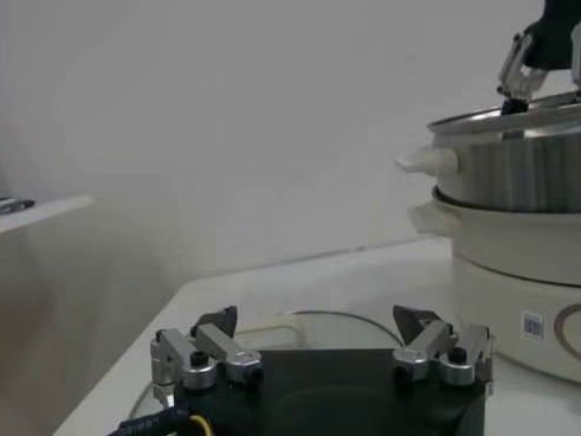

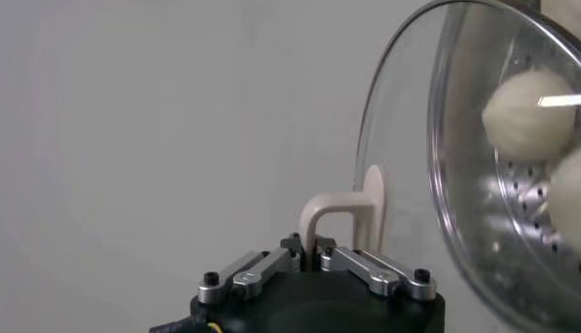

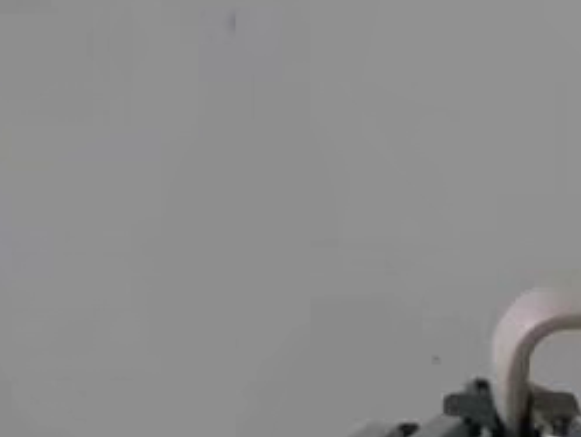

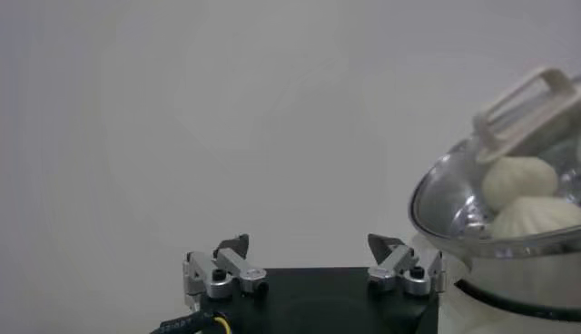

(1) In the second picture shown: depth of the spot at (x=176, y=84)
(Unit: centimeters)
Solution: 56.8 centimetres
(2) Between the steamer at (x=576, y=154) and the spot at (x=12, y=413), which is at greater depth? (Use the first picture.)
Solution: the spot at (x=12, y=413)
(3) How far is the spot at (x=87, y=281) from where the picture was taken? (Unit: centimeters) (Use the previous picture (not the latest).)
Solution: 57.7 centimetres
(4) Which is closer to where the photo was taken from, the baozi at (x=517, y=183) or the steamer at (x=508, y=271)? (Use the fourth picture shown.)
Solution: the steamer
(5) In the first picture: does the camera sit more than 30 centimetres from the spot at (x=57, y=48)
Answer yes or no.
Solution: yes
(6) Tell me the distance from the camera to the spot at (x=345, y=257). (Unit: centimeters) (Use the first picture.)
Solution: 71.7 centimetres
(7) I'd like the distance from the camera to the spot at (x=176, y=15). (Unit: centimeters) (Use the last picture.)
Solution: 60.7 centimetres
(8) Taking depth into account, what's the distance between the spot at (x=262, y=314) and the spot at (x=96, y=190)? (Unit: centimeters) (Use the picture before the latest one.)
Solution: 14.0 centimetres
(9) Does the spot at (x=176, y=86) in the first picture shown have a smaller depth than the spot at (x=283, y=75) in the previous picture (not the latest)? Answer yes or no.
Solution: no
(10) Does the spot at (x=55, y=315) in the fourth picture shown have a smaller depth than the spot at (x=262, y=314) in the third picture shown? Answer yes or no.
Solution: no
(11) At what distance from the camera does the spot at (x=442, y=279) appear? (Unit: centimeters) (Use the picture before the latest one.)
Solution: 51.8 centimetres
